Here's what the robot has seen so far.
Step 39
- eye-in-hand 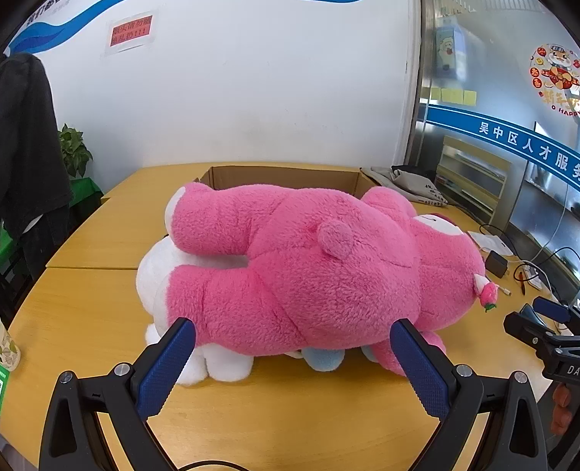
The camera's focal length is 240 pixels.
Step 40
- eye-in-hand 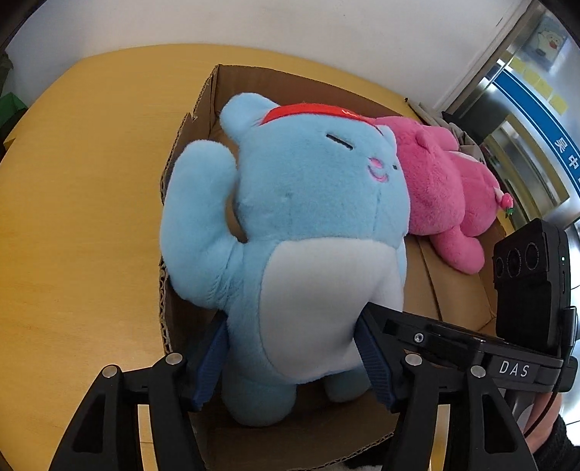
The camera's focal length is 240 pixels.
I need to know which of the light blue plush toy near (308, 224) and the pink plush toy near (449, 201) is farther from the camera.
The pink plush toy
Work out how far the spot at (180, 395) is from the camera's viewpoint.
~5.6cm
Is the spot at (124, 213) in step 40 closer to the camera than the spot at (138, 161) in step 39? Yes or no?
Yes
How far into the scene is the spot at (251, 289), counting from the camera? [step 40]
~9.3cm
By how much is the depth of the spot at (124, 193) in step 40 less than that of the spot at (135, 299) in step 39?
8.7cm
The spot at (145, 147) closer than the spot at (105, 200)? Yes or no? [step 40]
No
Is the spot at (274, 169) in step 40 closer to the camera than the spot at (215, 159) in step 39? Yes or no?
Yes
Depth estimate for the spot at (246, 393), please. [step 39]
~19.1cm
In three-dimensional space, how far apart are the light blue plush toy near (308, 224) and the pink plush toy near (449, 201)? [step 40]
~23.4cm
